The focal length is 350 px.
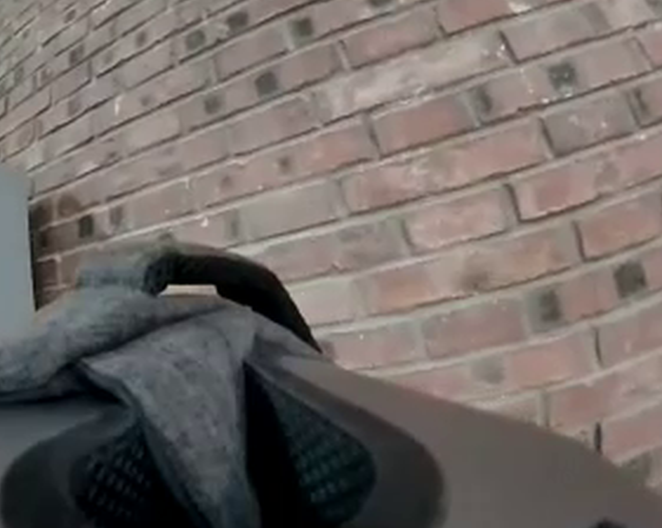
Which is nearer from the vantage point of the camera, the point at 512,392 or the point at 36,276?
the point at 512,392

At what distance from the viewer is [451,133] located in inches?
15.60

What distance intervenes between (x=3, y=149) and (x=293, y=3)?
2.318ft

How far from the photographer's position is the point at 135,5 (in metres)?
0.461

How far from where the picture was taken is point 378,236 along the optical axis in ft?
1.373

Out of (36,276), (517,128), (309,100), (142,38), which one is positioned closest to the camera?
(517,128)

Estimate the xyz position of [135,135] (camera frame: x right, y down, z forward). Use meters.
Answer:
(-0.301, -0.195, 0.471)

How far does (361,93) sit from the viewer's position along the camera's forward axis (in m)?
0.409

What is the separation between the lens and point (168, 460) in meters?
0.078

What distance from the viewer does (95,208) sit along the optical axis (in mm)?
493

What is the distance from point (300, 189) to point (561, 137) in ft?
1.022

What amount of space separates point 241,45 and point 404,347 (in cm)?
44.9

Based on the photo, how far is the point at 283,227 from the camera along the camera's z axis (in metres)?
0.436

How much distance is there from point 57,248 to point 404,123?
0.599 meters

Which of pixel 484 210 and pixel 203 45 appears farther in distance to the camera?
pixel 203 45

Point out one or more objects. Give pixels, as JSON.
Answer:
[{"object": "black carry handle", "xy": [213, 269]}]

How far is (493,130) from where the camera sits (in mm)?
388

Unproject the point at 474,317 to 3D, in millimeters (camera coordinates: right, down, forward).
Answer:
(158, 60, 405)
